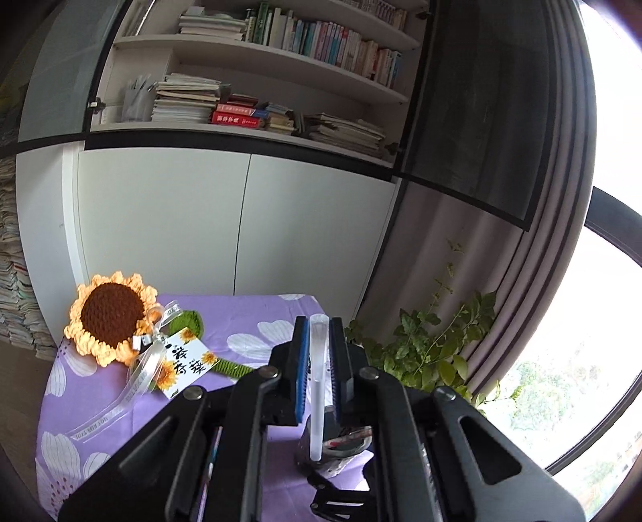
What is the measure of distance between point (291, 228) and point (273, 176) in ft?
0.575

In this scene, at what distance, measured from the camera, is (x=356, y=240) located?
34.93 inches

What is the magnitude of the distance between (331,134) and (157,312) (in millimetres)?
752

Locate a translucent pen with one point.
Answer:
(318,386)

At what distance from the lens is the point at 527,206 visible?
0.447 m

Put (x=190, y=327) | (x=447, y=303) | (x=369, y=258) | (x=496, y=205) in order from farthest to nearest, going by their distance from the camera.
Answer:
(x=369, y=258) → (x=447, y=303) → (x=496, y=205) → (x=190, y=327)

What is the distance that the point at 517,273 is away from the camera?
1.742 ft

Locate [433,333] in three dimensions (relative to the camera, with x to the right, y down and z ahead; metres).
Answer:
(0.353, 0.224, 0.700)

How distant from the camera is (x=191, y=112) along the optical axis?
51.0cm

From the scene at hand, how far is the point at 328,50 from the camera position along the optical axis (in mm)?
625

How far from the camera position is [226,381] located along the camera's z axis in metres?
0.335

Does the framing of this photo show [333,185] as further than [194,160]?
Yes

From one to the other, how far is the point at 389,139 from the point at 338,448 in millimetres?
937

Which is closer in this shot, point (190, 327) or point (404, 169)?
point (190, 327)

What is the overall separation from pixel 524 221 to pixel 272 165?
0.687m

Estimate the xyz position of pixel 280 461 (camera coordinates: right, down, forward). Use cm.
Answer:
(-5.4, 25.8, 23.8)

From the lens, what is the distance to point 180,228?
1.963ft

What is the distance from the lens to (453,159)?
631 millimetres
